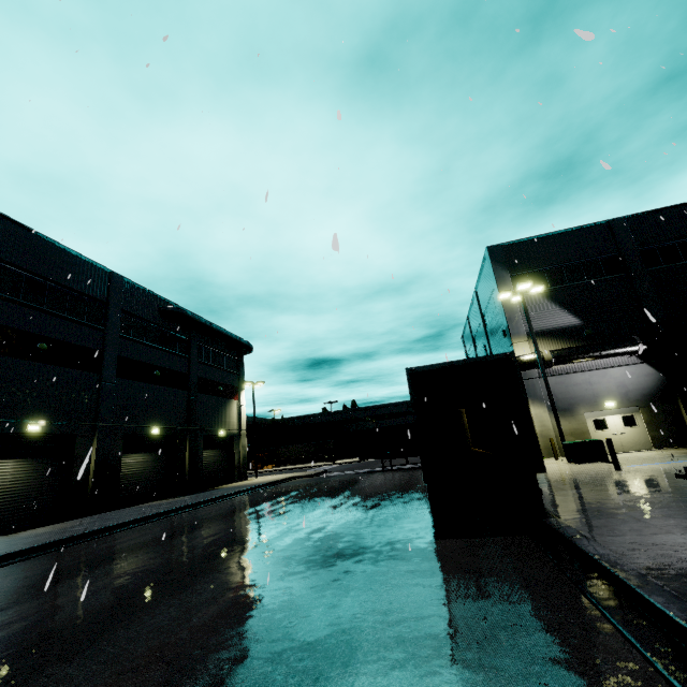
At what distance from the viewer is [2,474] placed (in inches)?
618

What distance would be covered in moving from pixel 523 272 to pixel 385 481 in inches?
681

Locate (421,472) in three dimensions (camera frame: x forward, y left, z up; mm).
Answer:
(24031, -5445, -9049)

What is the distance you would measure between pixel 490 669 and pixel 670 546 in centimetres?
392

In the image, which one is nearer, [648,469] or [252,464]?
[648,469]

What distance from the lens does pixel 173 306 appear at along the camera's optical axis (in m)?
27.2

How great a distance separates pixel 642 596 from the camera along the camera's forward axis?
3883mm

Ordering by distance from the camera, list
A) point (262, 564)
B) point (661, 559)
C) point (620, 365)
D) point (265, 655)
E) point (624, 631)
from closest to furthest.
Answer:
point (624, 631)
point (265, 655)
point (661, 559)
point (262, 564)
point (620, 365)

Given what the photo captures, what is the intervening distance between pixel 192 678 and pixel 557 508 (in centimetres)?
823

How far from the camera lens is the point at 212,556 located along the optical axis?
8.67 metres

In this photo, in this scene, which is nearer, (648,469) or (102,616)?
(102,616)

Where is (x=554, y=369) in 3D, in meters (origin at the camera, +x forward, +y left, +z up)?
(22.38, -13.74, -1.71)

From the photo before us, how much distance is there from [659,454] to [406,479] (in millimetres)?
13099

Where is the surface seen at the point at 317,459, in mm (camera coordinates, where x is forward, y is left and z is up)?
(69625, 5331, -23607)

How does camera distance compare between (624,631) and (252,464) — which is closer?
(624,631)

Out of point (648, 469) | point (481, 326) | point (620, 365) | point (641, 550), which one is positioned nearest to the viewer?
point (641, 550)

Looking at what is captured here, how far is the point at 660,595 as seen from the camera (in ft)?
12.5

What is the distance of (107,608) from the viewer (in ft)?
20.0

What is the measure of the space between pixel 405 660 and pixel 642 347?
2375 cm

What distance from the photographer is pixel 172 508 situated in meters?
17.6

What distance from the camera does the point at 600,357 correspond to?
68.1 ft

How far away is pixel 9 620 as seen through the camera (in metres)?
6.03

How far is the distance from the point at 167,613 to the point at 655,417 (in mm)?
25997
